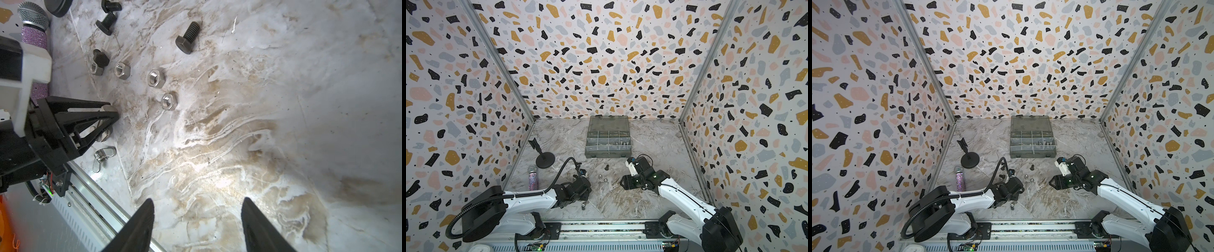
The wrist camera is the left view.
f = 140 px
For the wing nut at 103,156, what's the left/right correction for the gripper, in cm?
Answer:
My estimate is 17.2 cm to the left.
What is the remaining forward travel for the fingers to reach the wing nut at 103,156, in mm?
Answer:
142 mm in the pointing direction.
